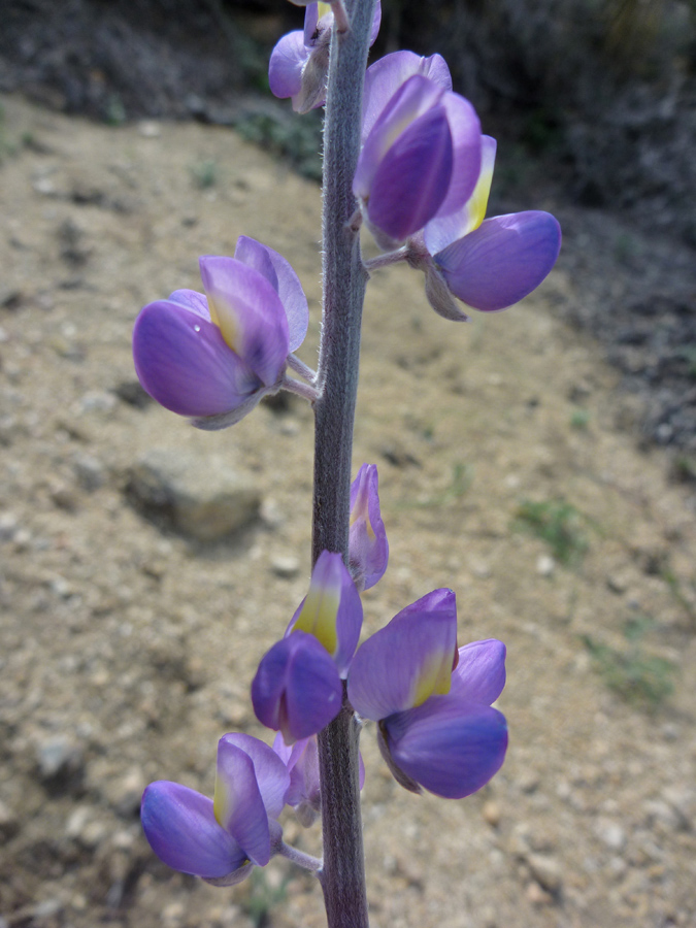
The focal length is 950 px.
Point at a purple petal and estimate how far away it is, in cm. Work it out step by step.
Location: (406, 658)
Endpoints: (360, 714), (455, 600)
Span in pixels = sqrt((455 - 360)**2 + (714 - 600)**2) = 148 px
Actual span ~ 1.4 cm
Depth = focal length * actual span / span in pixels = 950 * 1.4 / 148 = 9.0 cm
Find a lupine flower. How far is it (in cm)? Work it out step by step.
Location: (432, 699)
Endpoints: (405, 608), (463, 796)
Span in pixels = sqrt((463 - 405)**2 + (796 - 608)**2) = 197 px
Actual span ~ 1.8 cm
Depth = focal length * actual span / span in pixels = 950 * 1.8 / 197 = 8.7 cm
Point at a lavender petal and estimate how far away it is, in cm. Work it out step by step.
Location: (501, 260)
Endpoints: (449, 287), (560, 229)
Span in pixels = sqrt((560 - 449)**2 + (287 - 229)**2) = 125 px
Actual span ~ 1.2 cm
Depth = focal length * actual span / span in pixels = 950 * 1.2 / 125 = 9.1 cm
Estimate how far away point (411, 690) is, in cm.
8.9
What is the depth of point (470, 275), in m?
0.090
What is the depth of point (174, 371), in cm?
8.5
